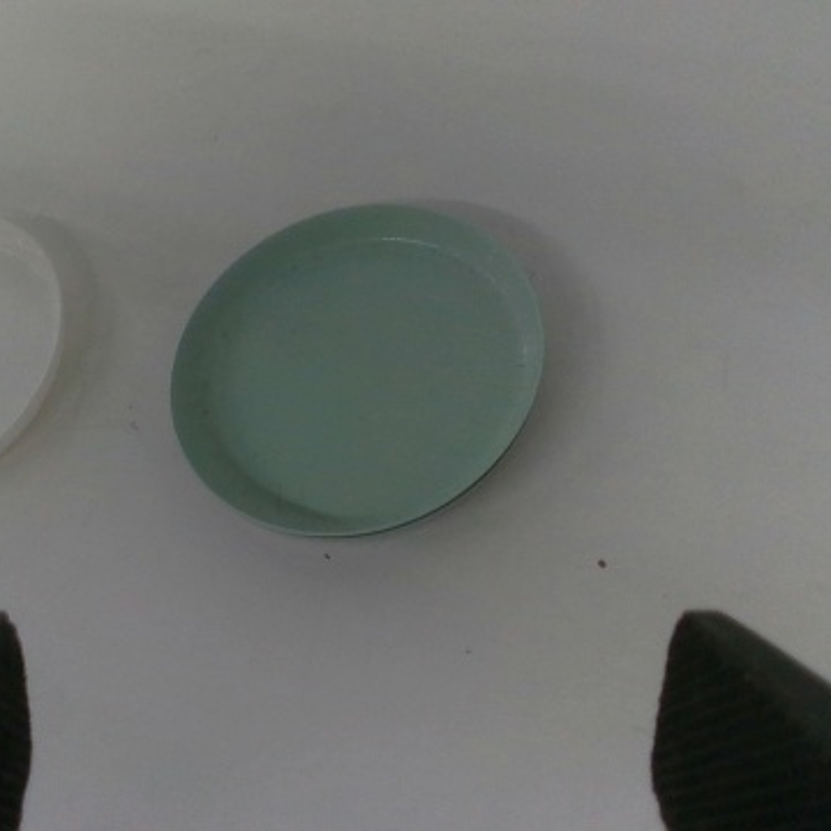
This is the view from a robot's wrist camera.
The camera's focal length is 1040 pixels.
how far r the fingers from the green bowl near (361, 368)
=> around 41.2 cm
